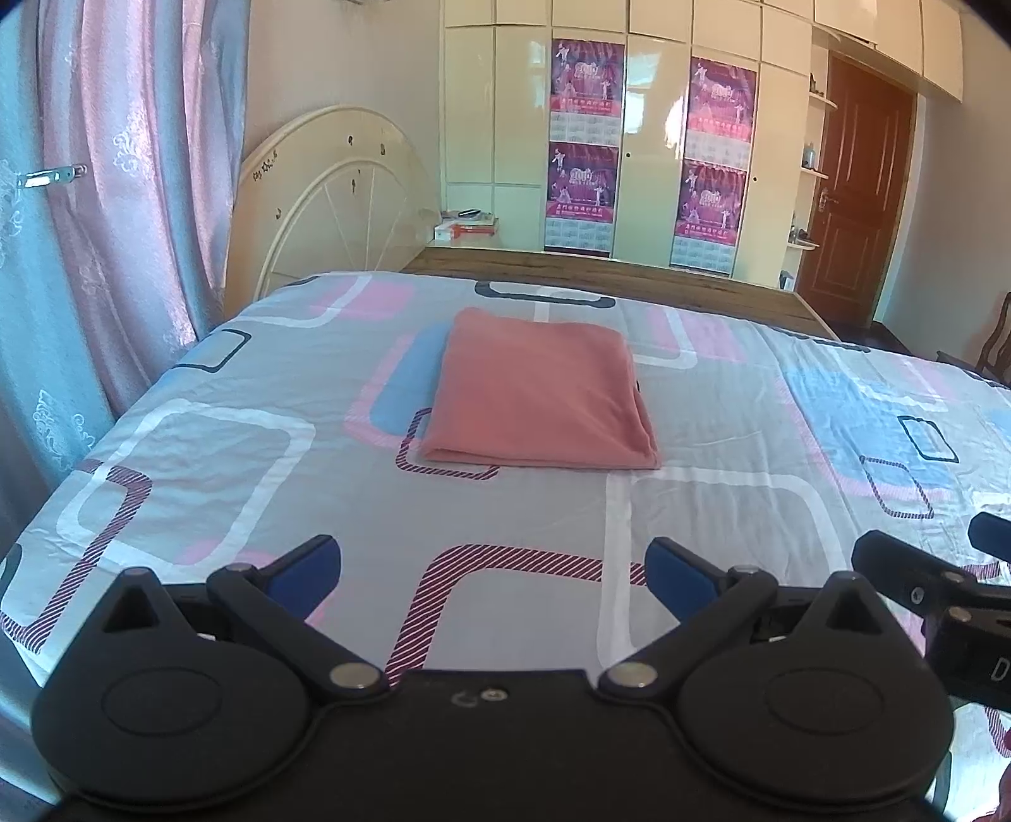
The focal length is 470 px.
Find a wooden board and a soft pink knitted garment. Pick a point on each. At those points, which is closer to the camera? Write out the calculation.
Wooden board: pixel (718, 295), depth: about 183.6 cm
Soft pink knitted garment: pixel (524, 392), depth: about 50.9 cm
Compare the depths: 50.9 < 183.6
Closer: soft pink knitted garment
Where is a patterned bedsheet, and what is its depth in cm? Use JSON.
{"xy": [282, 432], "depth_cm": 49.0}
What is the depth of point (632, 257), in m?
2.552
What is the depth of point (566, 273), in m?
1.956
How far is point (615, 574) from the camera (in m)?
0.368
